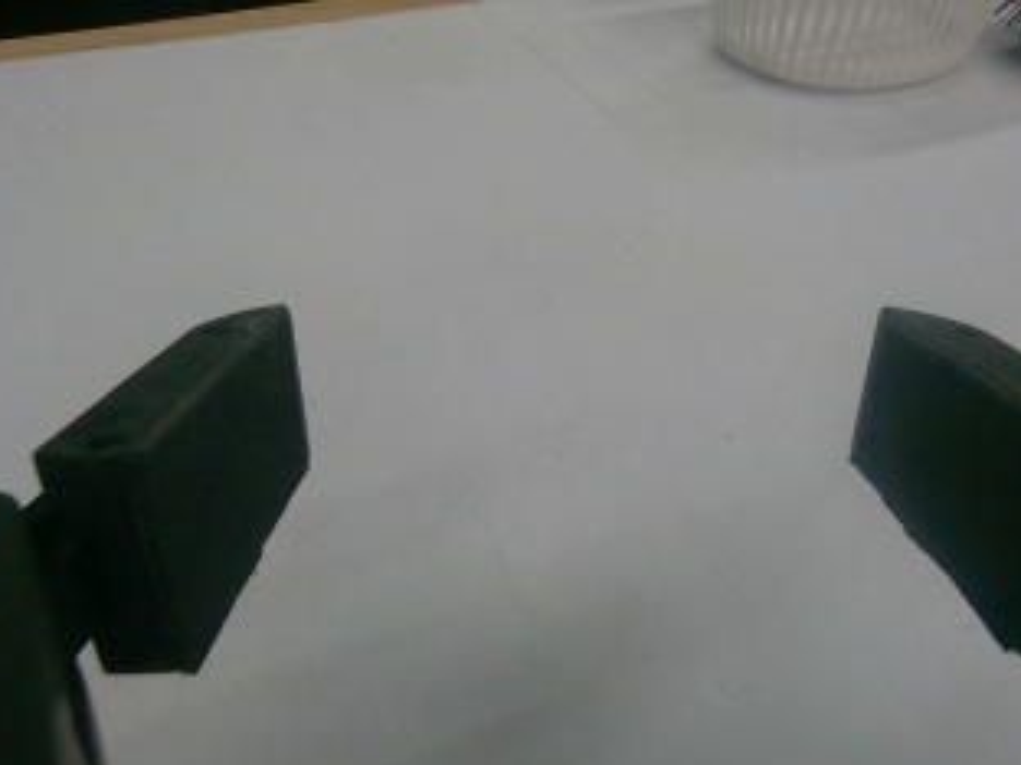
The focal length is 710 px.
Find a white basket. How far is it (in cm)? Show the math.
Pixel: (845, 44)
Opposite edges: (718, 44), (973, 44)
Size in pixels = 973 - 718 = 255 px
Physical size ≈ 11.2 cm
Depth = focal length * physical size / size in pixels = 710 * 11.2 / 255 = 31.2 cm
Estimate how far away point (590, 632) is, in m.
0.137
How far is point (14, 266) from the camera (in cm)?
21.4
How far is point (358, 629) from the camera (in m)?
0.136
